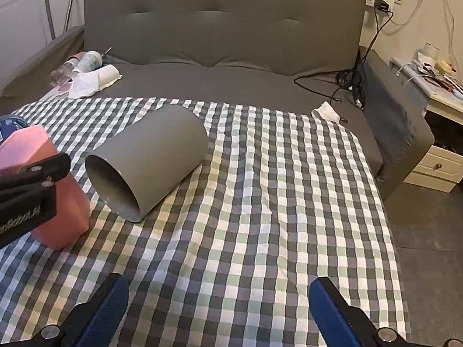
Question: From the camera's view, is the claim 'the pink cup at [28, 145] is not left of the grey cylinder cup at [133, 170]' mistaken?
Answer: Yes.

Question: For an arm entering from the right edge of the camera's view, which of the grey cylinder cup at [133, 170] or the pink cup at [28, 145] is first in line?
Answer: The grey cylinder cup.

